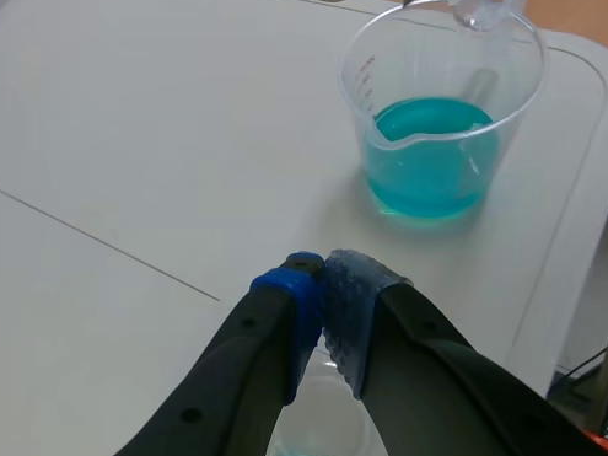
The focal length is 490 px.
(1) Work out which of the spot at pixel (247, 145) and the spot at pixel (123, 9) is closer to the camera.
Solution: spot at pixel (247, 145)
(2) Can you tell me whether the spot at pixel (584, 231) or the spot at pixel (252, 155) is closer to the camera?
Solution: spot at pixel (584, 231)
(3) Report the point-to-point distance between the spot at pixel (252, 155) and the spot at pixel (521, 153). Answer in millimetres. Digits only.
Solution: 176
